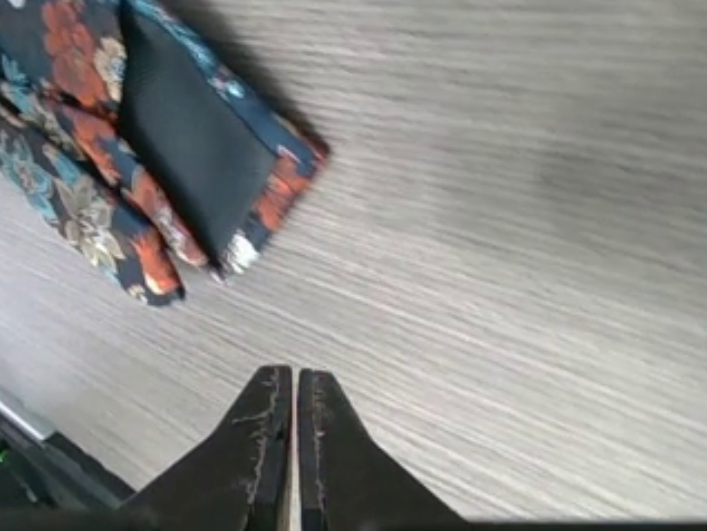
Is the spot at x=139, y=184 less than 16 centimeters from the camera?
No.
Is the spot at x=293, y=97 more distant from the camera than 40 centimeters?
No.
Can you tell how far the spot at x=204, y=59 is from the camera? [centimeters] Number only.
18.8
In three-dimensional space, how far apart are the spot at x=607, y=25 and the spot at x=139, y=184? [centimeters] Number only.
14.1
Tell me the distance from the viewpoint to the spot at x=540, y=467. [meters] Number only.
0.190
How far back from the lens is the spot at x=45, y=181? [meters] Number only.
0.275
